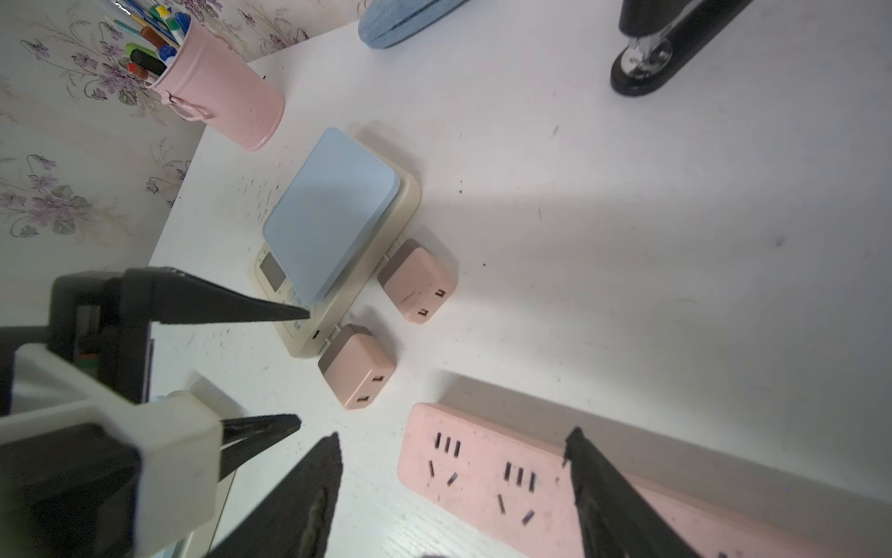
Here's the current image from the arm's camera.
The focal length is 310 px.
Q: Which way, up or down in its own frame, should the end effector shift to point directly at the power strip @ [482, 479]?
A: down
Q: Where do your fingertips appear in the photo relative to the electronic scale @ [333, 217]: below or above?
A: below
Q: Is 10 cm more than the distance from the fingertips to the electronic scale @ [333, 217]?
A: no
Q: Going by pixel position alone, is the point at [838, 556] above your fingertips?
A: no
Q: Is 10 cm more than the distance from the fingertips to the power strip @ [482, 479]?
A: yes
